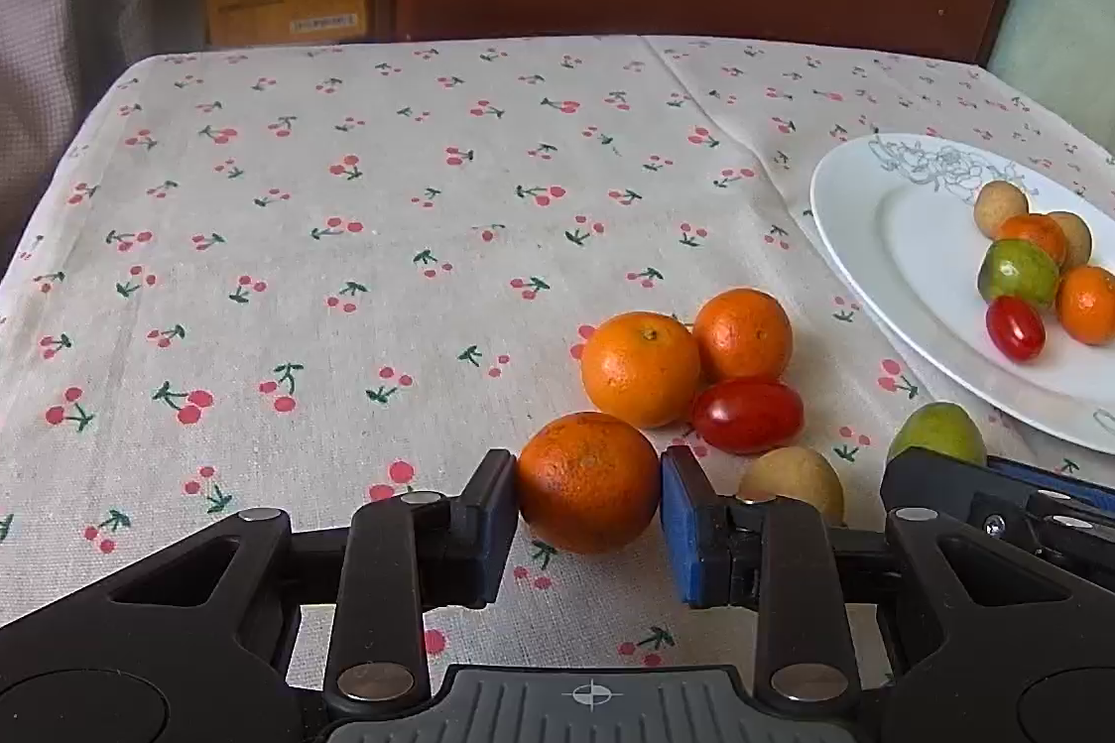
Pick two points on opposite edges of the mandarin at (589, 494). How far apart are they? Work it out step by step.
True size ≈ 2.8 cm
Opposite edges: (584, 413), (594, 553)
Size in pixels = √((594 - 584)² + (553 - 413)²) = 140 px
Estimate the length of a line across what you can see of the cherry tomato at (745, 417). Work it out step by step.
True size ≈ 3.0 cm
Opposite edges: (691, 425), (803, 409)
Size in pixels = √((803 - 691)² + (425 - 409)²) = 113 px
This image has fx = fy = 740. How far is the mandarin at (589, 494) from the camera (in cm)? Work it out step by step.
Depth = focal length × true size / size in pixels = 740 × 2.8 / 140 = 14.8 cm
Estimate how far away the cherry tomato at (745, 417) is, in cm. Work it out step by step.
Depth = focal length × true size / size in pixels = 740 × 3.0 / 113 = 19.6 cm
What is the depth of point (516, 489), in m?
0.139
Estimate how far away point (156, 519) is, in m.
0.149
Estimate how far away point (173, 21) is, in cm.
45.6
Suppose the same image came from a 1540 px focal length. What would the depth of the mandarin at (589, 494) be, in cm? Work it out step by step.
Depth = focal length × true size / size in pixels = 1540 × 2.8 / 140 = 30.8 cm
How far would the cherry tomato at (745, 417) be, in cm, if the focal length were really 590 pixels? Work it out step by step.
Depth = focal length × true size / size in pixels = 590 × 3.0 / 113 = 15.7 cm
